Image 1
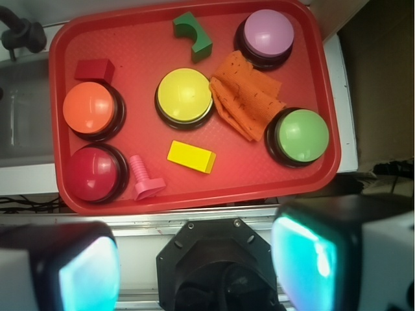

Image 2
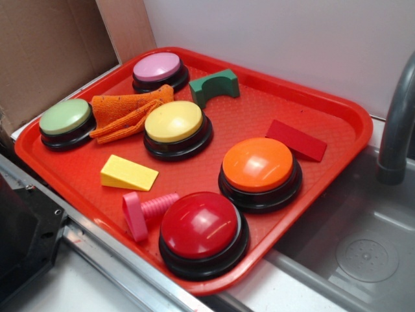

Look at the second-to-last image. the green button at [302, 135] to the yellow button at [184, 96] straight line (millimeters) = 163
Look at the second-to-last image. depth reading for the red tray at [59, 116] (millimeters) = 295
